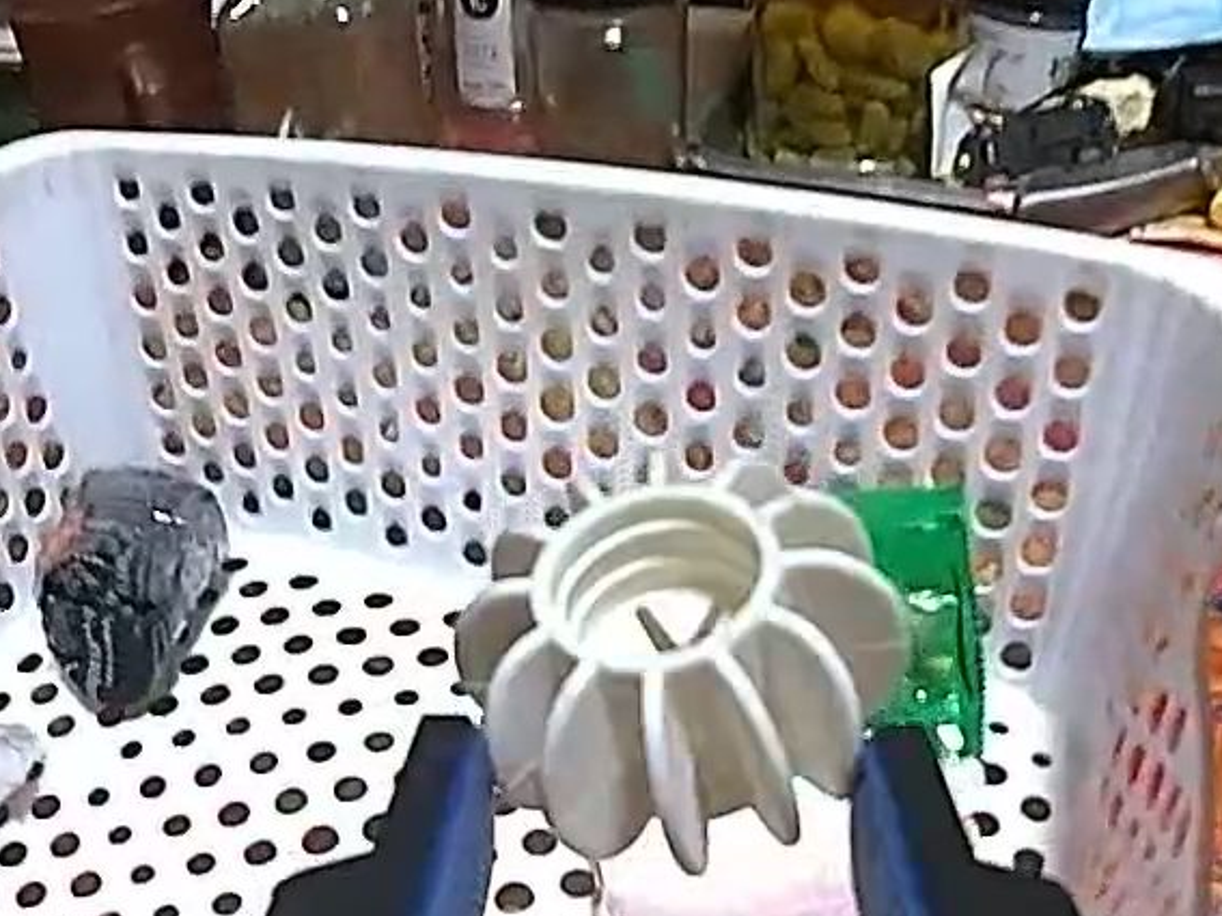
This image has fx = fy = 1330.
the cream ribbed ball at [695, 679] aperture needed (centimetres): 4
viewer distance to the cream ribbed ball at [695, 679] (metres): 0.11
